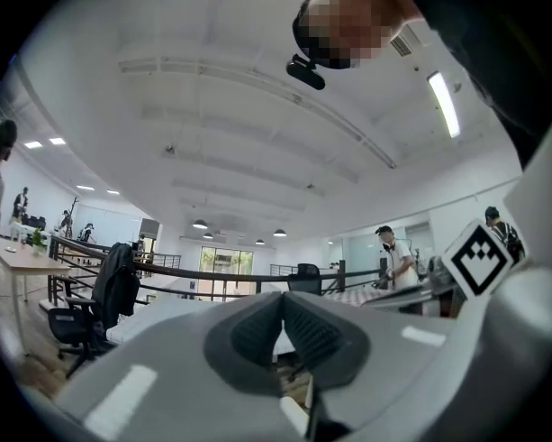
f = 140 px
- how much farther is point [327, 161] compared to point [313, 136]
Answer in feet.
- Approximately 2.1 feet
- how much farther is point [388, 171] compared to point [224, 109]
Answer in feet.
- Approximately 2.5 feet
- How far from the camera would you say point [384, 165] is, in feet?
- Approximately 8.8 feet
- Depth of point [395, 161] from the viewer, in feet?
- Approximately 7.7 feet
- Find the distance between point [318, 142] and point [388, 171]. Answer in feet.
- Approximately 6.3 feet
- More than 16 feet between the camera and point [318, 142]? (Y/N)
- N
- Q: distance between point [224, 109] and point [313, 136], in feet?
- Approximately 5.7 feet
